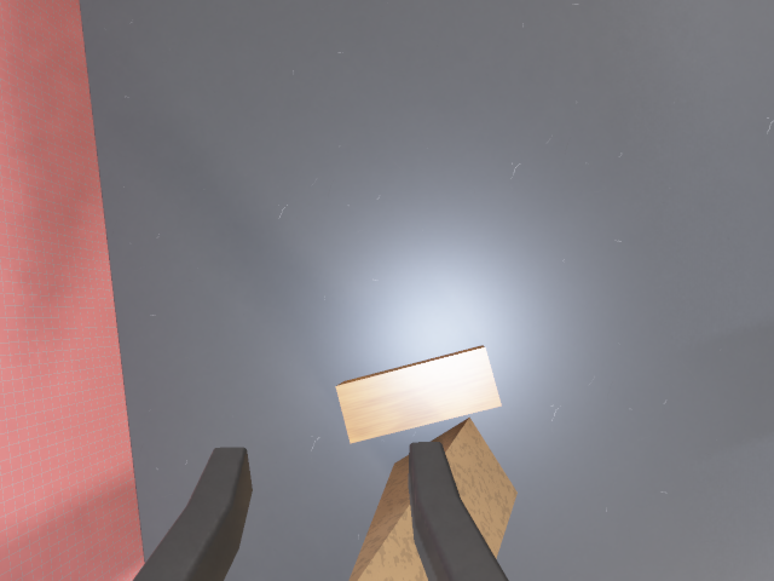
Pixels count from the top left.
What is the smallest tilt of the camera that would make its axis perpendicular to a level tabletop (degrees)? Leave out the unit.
7

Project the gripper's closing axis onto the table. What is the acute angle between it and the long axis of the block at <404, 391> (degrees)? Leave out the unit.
14

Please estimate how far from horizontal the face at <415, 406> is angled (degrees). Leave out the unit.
0

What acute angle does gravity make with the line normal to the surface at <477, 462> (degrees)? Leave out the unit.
72

